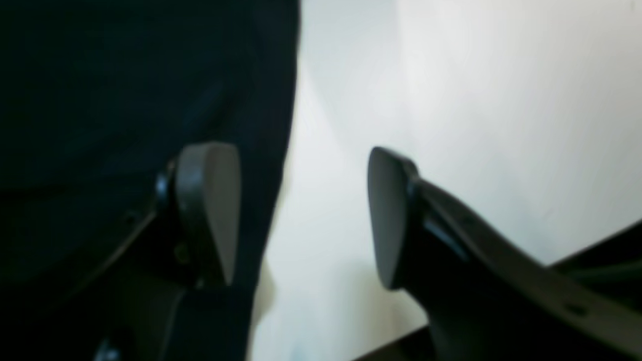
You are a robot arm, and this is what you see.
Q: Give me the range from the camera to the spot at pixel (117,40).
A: Around 8.0 inches
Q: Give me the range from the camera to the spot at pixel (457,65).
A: Around 11.7 inches
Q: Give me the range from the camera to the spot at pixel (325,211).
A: Around 7.9 inches
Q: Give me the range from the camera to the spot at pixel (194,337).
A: Around 5.9 inches
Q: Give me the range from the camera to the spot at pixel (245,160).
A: Around 7.7 inches
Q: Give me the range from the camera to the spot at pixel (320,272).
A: Around 7.2 inches
